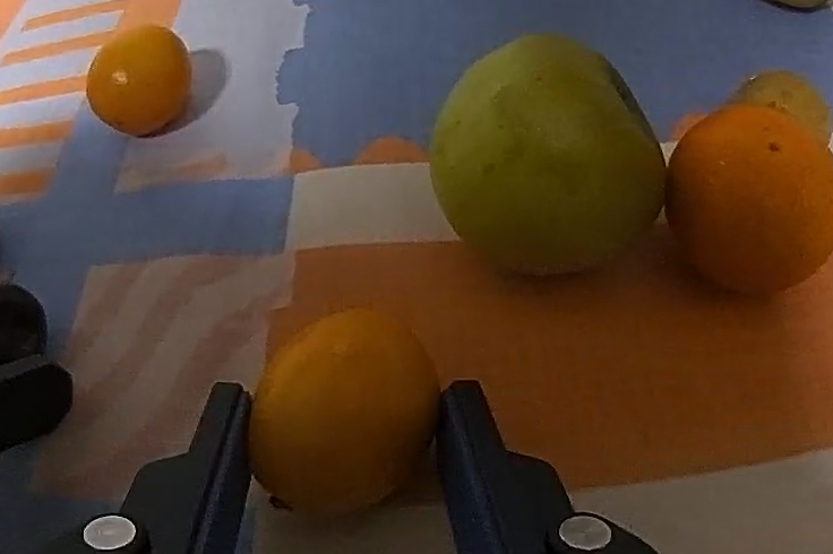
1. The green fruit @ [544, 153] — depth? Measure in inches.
4.6 in
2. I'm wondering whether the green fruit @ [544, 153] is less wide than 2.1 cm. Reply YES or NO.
NO
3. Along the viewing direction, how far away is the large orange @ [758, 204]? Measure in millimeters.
114 mm
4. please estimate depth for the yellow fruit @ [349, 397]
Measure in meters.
0.106 m
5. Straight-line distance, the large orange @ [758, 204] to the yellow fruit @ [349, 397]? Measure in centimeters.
8.3 cm
